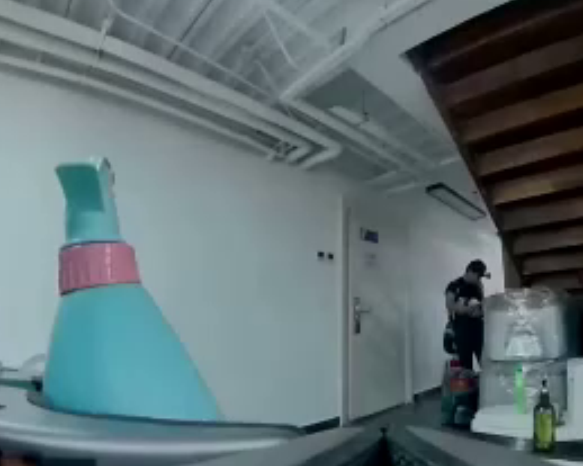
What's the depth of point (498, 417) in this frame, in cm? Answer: 121.3 cm
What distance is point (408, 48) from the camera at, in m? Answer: 1.659 m
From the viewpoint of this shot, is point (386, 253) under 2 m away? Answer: no
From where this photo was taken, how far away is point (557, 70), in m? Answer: 1.388 m
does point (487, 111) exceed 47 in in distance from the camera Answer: yes
